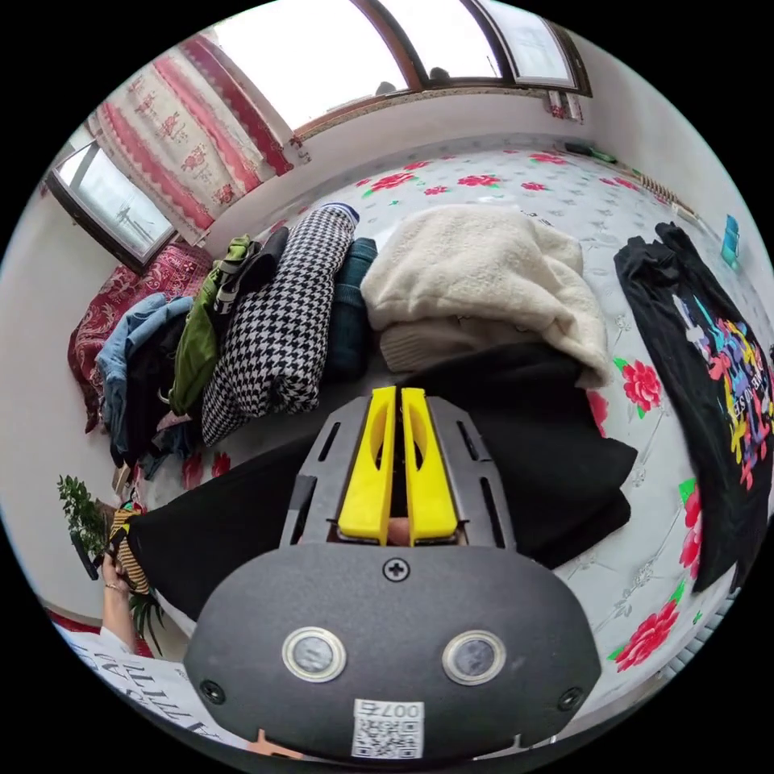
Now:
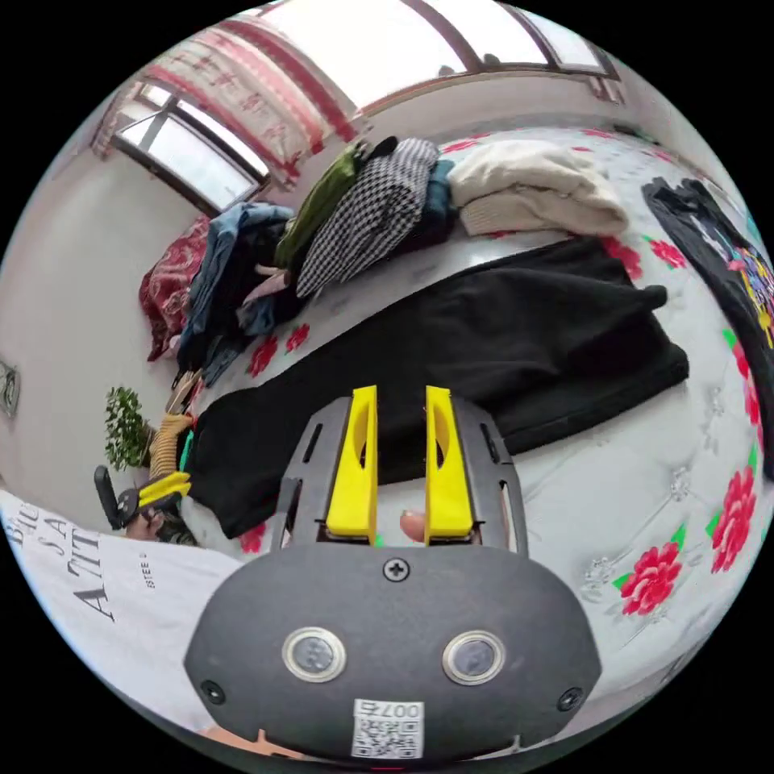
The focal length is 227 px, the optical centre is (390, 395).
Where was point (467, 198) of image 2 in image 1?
[386, 322]
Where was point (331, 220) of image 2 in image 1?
[213, 383]
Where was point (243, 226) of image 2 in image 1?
[130, 358]
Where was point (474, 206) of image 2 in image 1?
[396, 337]
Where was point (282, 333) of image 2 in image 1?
[204, 453]
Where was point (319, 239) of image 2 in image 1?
[207, 401]
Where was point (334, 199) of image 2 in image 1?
[204, 369]
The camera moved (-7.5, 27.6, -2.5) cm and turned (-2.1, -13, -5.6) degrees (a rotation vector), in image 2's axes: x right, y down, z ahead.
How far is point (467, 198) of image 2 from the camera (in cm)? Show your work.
Match in image 1: (386, 322)
Lens distortion: too large to triangulate
Depth by eye ~ 33.3 cm
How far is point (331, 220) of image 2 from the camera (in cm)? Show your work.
Match in image 1: (213, 383)
Lens distortion: too large to triangulate
Depth by eye ~ 34.1 cm
